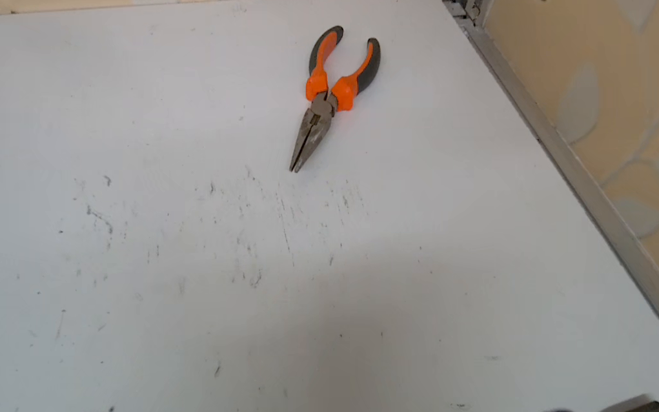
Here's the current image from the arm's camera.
distance from camera to the spot at pixel (488,392)? [cm]
Answer: 22.8 cm
Determine whether the spot at pixel (93,108) is positioned at a distance of less than 50 cm from the camera.
Answer: yes
Depth-wise, which is further back, the spot at pixel (357,0) or the spot at pixel (335,111)?
Answer: the spot at pixel (357,0)
